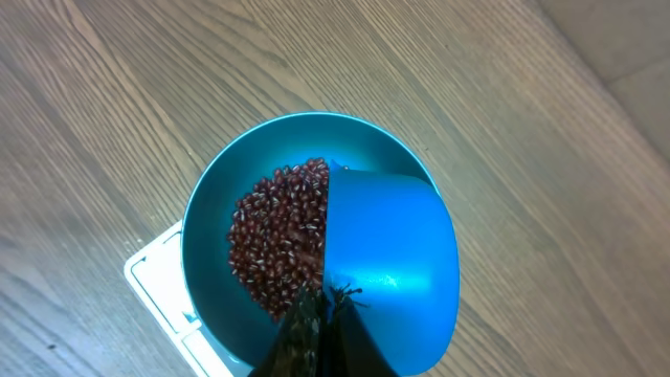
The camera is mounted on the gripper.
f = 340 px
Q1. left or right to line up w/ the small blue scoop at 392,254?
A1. right

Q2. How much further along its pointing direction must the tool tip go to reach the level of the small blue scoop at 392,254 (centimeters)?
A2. roughly 1.9 cm

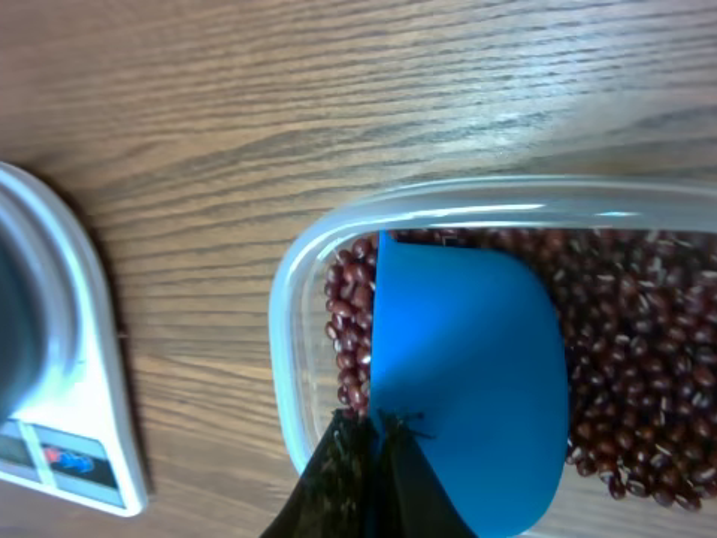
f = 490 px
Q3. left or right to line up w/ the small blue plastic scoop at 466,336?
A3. right

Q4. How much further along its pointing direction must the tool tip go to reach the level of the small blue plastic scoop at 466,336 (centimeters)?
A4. roughly 2.4 cm

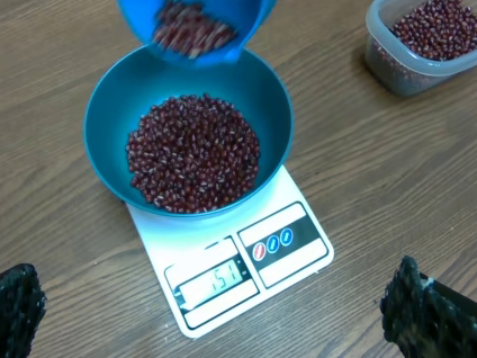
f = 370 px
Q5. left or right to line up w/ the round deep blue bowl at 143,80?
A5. left

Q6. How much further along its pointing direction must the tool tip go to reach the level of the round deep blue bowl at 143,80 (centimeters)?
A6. roughly 27.1 cm

